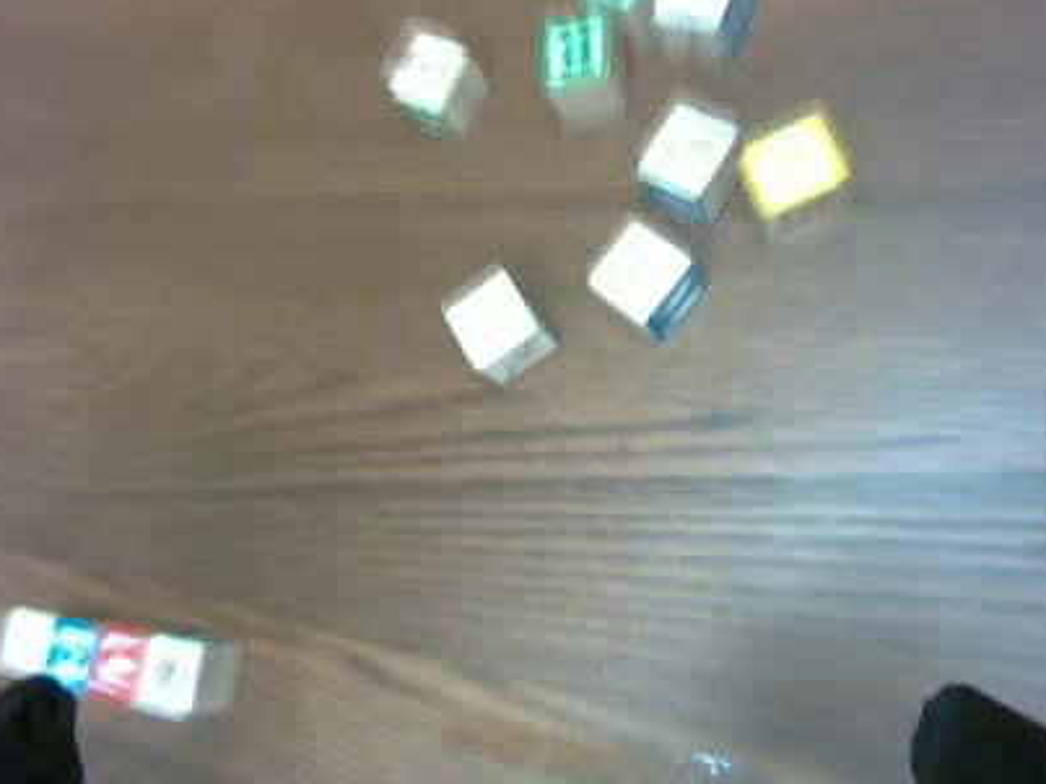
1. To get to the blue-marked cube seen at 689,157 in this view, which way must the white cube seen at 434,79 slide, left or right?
right
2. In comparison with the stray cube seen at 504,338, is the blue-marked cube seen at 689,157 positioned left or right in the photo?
right
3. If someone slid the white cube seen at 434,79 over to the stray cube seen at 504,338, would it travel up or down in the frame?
down
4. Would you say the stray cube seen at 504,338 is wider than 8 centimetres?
no
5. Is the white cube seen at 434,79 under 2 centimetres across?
no
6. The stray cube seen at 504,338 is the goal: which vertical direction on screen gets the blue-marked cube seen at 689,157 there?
down
